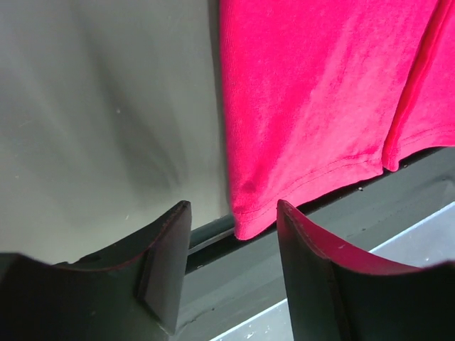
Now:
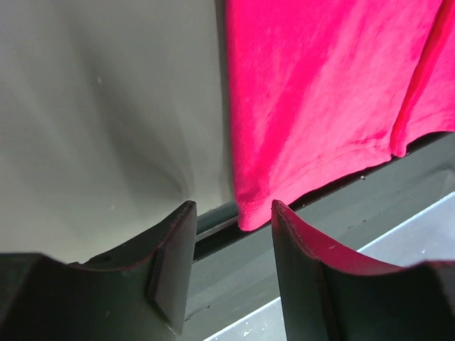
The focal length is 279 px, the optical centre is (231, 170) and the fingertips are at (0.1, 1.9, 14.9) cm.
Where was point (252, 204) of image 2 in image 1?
[247, 216]
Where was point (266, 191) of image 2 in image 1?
[261, 203]
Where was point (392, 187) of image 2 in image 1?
[390, 198]
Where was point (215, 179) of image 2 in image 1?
[212, 192]
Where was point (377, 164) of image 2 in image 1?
[369, 177]
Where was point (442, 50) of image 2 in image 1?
[429, 73]
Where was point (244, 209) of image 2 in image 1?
[239, 220]
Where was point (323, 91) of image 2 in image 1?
[314, 112]
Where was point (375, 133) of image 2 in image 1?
[366, 149]
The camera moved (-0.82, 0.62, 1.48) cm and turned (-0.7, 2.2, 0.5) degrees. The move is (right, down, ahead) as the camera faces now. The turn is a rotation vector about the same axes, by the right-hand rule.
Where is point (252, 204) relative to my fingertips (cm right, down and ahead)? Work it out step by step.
Match in image 1: (247, 216)
Lens distortion: small
Without the rotation = (247, 216) rotated by (0.7, -2.2, -0.5) degrees = (237, 212)
Parallax in x = 237 − 252 = -15 px
Pixels from centre = 237 − 231 = 6 px
Depth = (focal length × move right − pixels from centre × move ahead) / parallax = (279 × (-0.82) − 6 × 1.48) / (-15) = (-228.78 − 8.88) / (-15) = -237.66 / (-15) = 15.8 cm
Right of the camera = (x − centre x) × depth / focal length = (252 − 231) × 15.8 / 279 = 1.2 cm
Down from the camera = (y − centre y) × depth / focal length = (204 − 170) × 15.8 / 279 = 1.9 cm
Offset = (right, down, depth) − fingertips = (1.2, 1.9, 15.8) − (0.1, 1.9, 14.9) = (1.1, 0.0, 0.9) cm
Between the fingers? maybe
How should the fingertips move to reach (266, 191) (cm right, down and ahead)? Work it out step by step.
Match in image 1: (261, 203)
Lens distortion: small
Without the rotation = (261, 203) rotated by (0.7, -2.2, -0.5) degrees = (250, 199)
Parallax in x = 250 − 266 = -16 px
Pixels from centre = 250 − 231 = 19 px
Depth = (focal length × move right − pixels from centre × move ahead) / parallax = (279 × (-0.82) − 19 × 1.48) / (-16) = (-228.78 − 28.12) / (-16) = -256.9 / (-16) = 16.1 cm
Right of the camera = (x − centre x) × depth / focal length = (266 − 231) × 16.1 / 279 = 2.0 cm
Down from the camera = (y − centre y) × depth / focal length = (191 − 170) × 16.1 / 279 = 1.2 cm
Offset = (right, down, depth) − fingertips = (2.0, 1.2, 16.1) − (0.1, 1.9, 14.9) = (1.9, -0.7, 1.2) cm
Between the fingers? maybe
